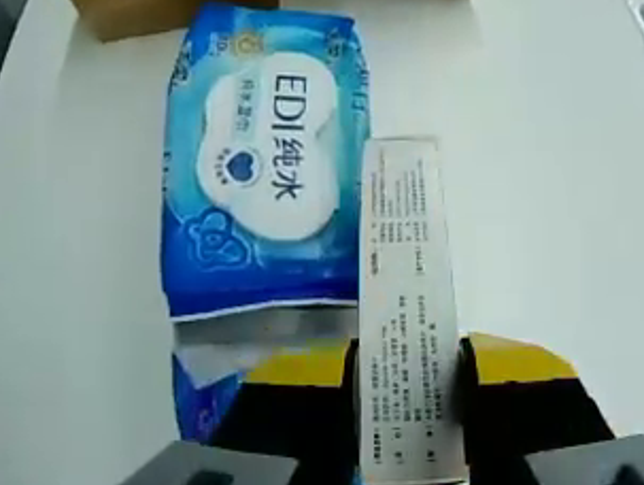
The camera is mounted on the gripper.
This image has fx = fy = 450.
farther target (point (190,220), point (475,188)): Point (475,188)
farther target (point (356,7), point (362,124)): Point (356,7)
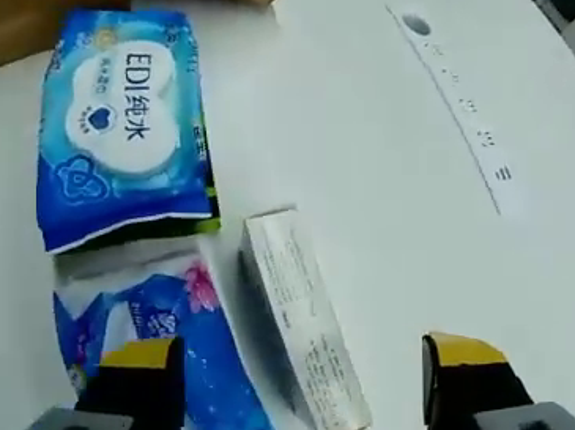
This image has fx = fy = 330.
farther target (point (222,215), point (226,46)): Point (226,46)
farther target (point (410,166), point (526,166)): Point (526,166)
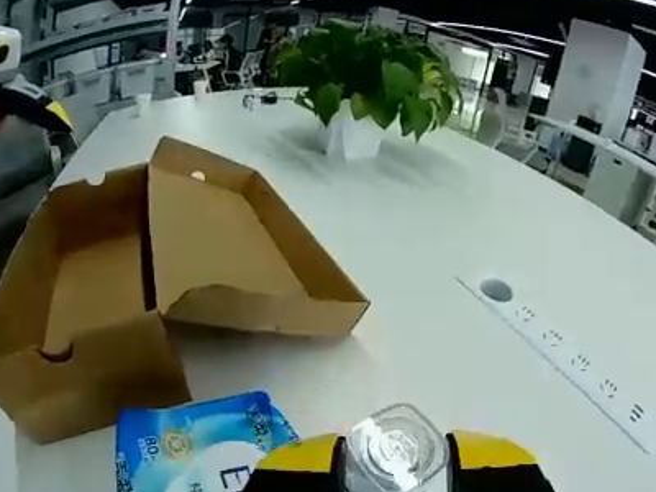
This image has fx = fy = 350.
farther target (point (233,107), point (112,392)): Point (233,107)
farther target (point (374,271), point (264,284)): Point (374,271)
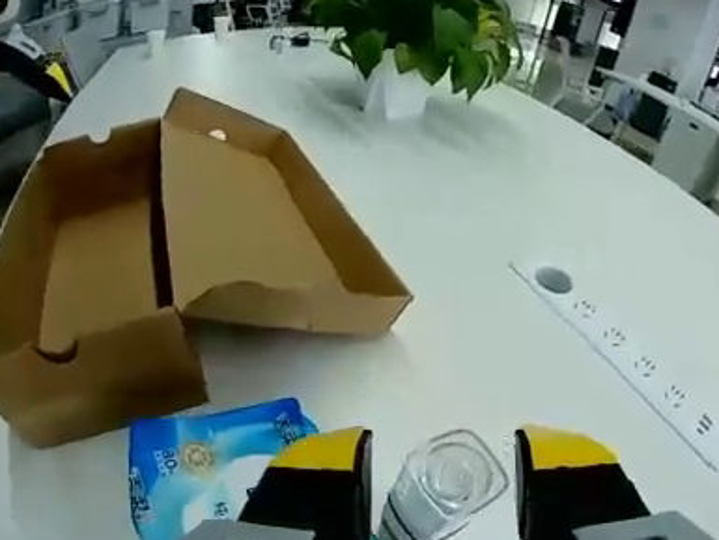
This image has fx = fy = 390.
farther target (point (449,133), point (637,10)): Point (637,10)
farther target (point (643,454), point (230,139)): Point (230,139)
